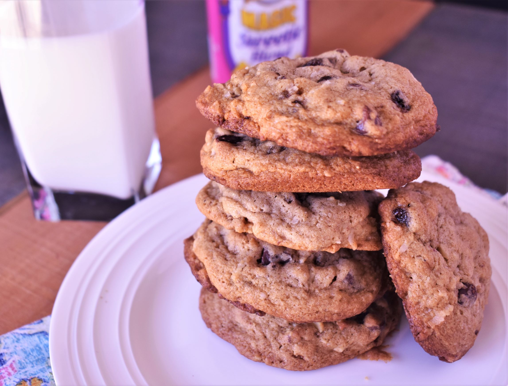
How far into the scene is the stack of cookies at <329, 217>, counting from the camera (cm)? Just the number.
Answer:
25.1
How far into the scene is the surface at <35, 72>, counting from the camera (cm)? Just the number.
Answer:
30.3
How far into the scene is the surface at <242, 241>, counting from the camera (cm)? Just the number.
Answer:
26.9
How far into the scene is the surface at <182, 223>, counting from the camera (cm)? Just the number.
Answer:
32.8
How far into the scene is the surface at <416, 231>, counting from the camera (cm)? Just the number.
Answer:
25.1
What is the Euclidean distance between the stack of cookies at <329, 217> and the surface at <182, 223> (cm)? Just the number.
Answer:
9.7
